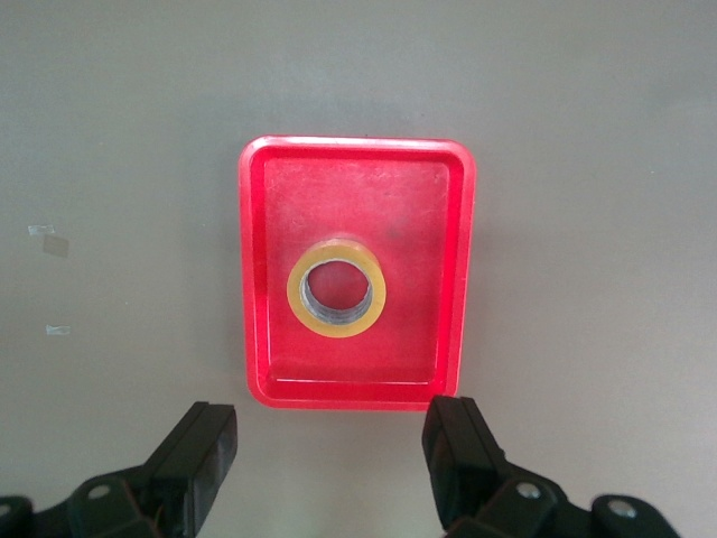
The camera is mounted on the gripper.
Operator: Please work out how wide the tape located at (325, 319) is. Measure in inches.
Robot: Around 4 in across.
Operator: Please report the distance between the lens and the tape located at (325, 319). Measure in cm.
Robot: It's 51 cm away.
